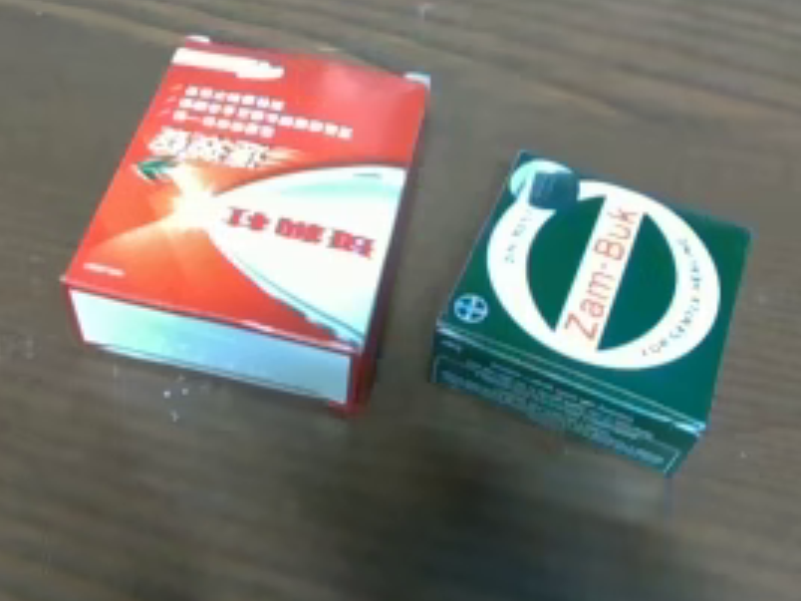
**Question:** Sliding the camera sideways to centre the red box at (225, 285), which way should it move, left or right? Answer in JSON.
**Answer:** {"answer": "left"}

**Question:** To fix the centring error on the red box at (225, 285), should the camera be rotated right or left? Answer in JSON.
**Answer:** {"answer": "left"}

